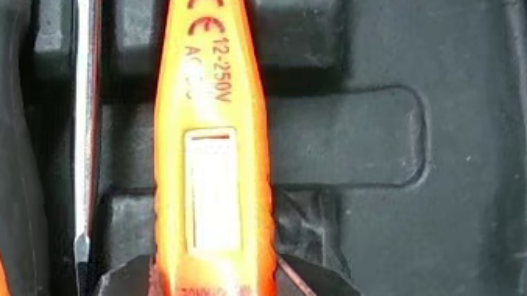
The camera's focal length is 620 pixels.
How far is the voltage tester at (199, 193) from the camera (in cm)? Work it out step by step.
Actual span ≈ 1.8 cm
Endpoints: (154, 195), (270, 190)
Span in pixels = sqrt((270 - 154)^2 + (195 - 190)^2) = 116 px
Depth = focal length * actual span / span in pixels = 620 * 1.8 / 116 = 9.6 cm
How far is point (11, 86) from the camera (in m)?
0.103
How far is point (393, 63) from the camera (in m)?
0.115
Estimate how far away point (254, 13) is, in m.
0.100
